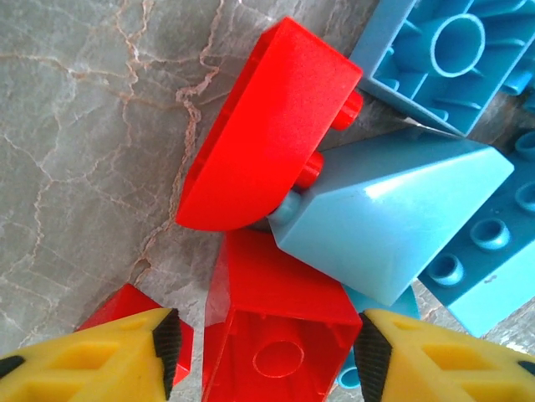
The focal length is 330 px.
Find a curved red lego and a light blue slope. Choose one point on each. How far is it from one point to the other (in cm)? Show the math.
Curved red lego: pixel (267, 126), depth: about 6.8 cm
Light blue slope: pixel (393, 218), depth: about 7.9 cm
Difference across the image: about 3.6 cm
Depth difference = 7.9 - 6.8 = 1.1 cm
Total distance = sqrt(difference across the image^2 + depth difference^2) = sqrt(3.6^2 + 1.1^2) = 3.8 cm
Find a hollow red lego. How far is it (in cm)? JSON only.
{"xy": [276, 335], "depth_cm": 7.8}
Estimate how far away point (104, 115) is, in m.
0.09
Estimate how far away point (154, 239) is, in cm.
10.7
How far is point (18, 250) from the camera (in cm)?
10.3
